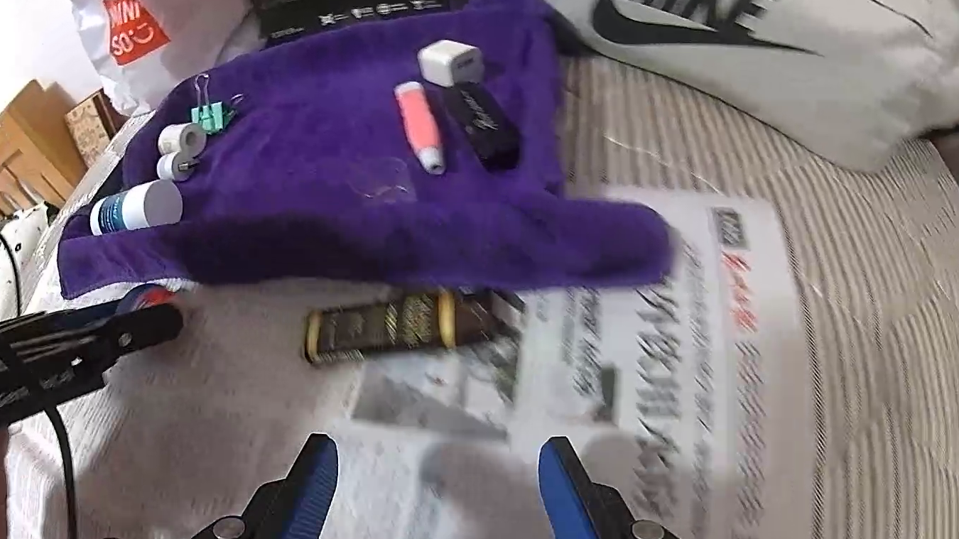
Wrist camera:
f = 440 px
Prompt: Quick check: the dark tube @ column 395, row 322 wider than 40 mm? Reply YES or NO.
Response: NO

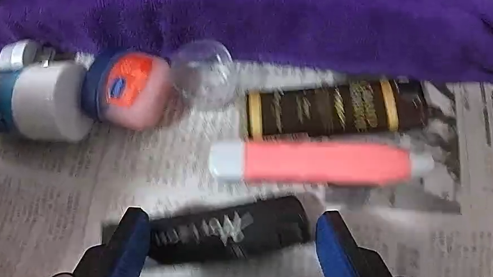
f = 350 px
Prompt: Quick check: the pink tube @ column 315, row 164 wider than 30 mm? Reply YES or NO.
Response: NO

